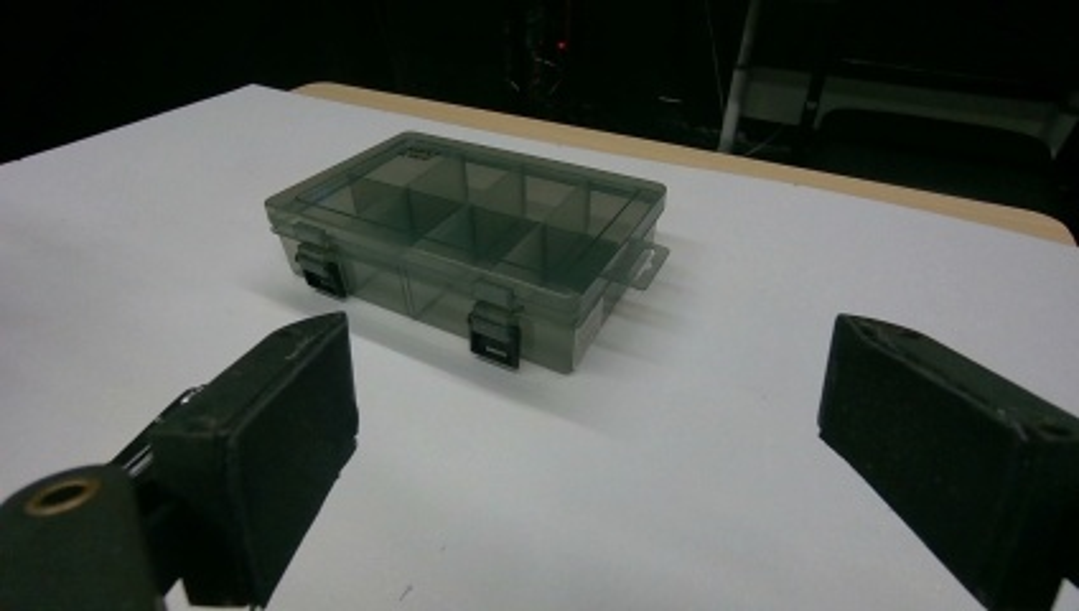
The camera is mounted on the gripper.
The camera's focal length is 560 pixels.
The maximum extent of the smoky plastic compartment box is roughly 8.4 in.
